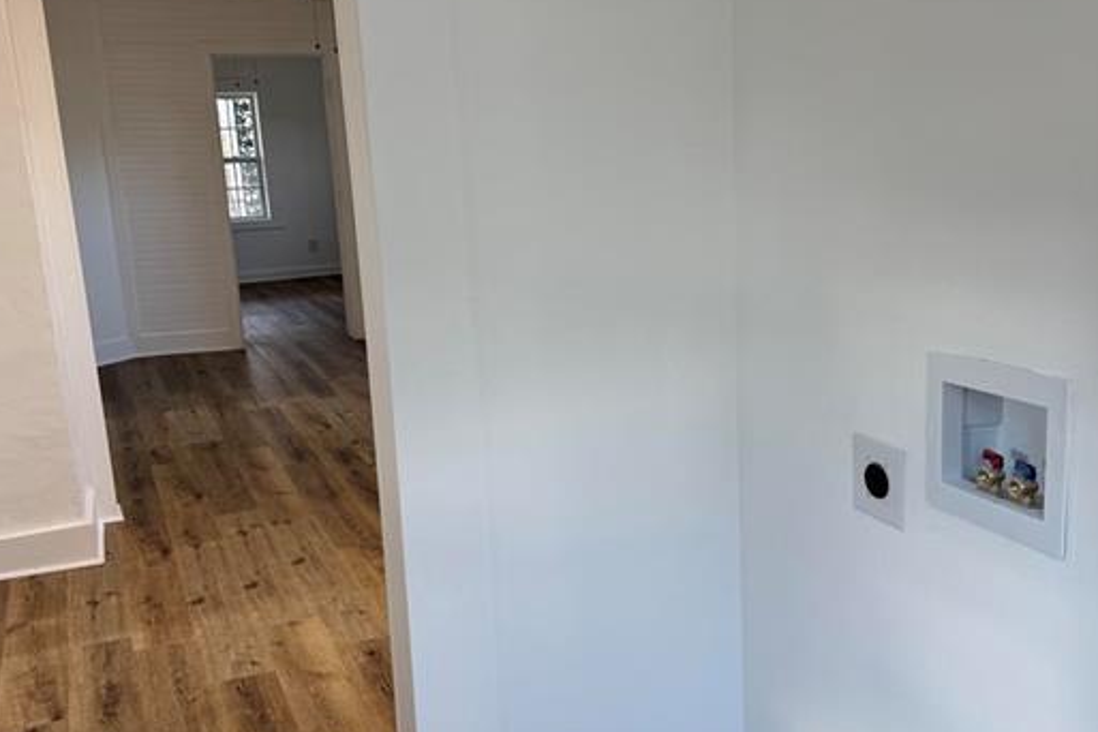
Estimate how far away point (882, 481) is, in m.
1.627
